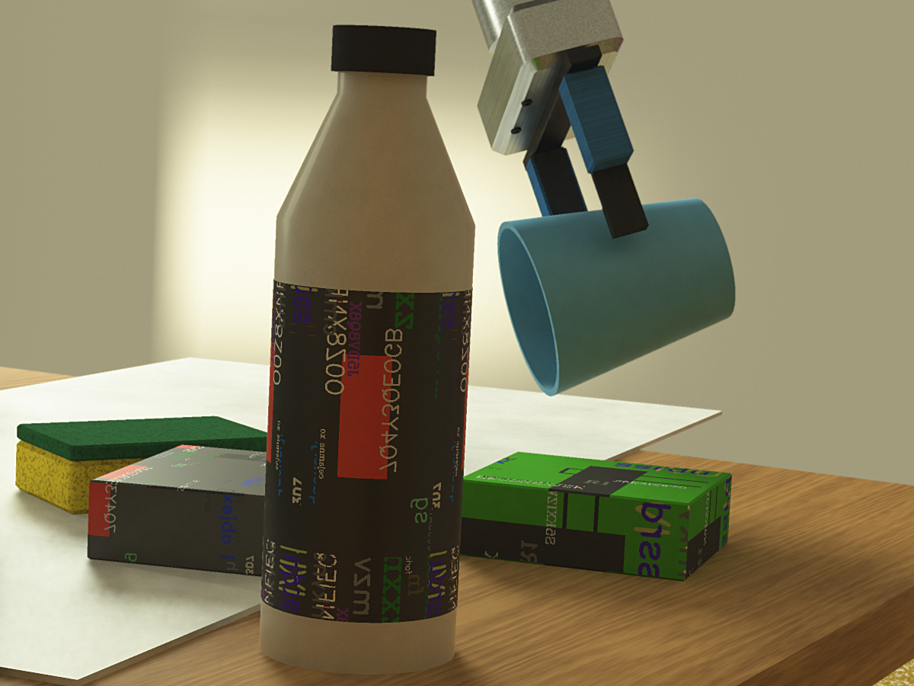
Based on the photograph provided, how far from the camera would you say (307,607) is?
0.603 metres

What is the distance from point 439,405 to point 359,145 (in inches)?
3.03

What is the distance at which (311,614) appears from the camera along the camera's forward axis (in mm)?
603

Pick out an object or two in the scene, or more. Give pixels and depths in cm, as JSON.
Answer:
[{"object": "box", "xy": [596, 514], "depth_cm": 75.3}]

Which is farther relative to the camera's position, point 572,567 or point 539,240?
point 539,240

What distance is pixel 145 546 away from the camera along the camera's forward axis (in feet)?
2.358

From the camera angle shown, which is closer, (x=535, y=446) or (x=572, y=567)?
(x=572, y=567)

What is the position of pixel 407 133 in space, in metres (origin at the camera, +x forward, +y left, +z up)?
(0.599, 0.014, 0.059)

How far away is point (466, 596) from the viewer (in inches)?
27.80

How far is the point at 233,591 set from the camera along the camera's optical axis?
68.8 centimetres

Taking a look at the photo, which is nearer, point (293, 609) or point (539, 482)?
point (293, 609)

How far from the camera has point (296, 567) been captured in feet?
1.983

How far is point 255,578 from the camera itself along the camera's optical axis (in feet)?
2.324

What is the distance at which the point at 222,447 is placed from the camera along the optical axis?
82.9cm

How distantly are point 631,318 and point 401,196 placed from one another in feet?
1.094

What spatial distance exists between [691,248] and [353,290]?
0.355 meters

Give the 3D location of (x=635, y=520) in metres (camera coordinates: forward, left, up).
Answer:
(0.748, -0.063, -0.063)

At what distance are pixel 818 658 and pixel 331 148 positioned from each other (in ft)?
0.736
